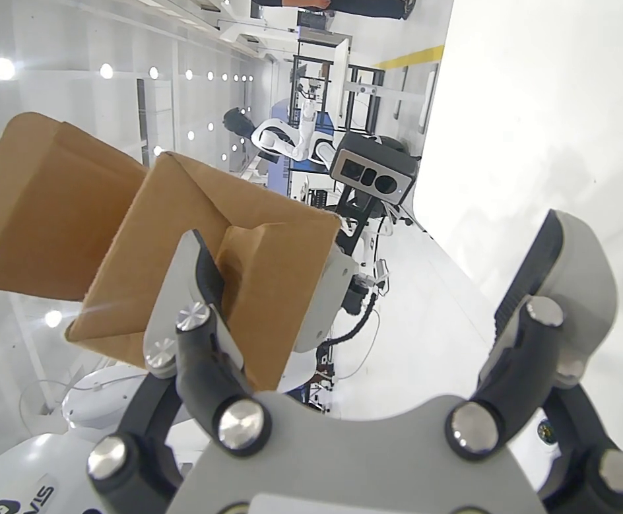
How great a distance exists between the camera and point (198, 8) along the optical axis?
6.044 m

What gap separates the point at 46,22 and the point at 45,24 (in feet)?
0.113

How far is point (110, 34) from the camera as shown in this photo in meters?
4.767

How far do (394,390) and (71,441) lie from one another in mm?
2687

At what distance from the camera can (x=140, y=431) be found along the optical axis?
0.079 m

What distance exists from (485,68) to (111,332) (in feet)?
1.861

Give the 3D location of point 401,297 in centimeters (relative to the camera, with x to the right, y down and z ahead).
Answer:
(82.2, 35.4, 278.0)

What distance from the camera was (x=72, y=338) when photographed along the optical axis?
5.33 inches

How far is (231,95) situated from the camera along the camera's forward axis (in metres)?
6.769

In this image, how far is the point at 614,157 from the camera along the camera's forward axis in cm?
23.8

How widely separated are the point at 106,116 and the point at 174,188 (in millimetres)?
6237

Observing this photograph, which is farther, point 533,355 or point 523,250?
point 523,250

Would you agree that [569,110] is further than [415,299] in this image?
No

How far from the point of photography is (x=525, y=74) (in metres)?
0.350

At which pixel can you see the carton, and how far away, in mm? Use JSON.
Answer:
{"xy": [139, 249], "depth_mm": 141}

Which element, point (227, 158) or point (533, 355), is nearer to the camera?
point (533, 355)

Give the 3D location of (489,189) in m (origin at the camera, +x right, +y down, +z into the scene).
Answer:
(0.256, -0.094, 0.416)

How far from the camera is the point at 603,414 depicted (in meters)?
0.254
